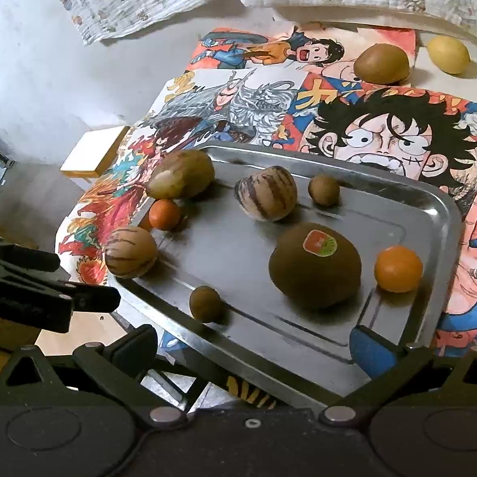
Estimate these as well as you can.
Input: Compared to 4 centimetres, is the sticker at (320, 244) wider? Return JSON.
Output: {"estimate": false}
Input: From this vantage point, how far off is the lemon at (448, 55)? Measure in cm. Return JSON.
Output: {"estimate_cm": 25.7}
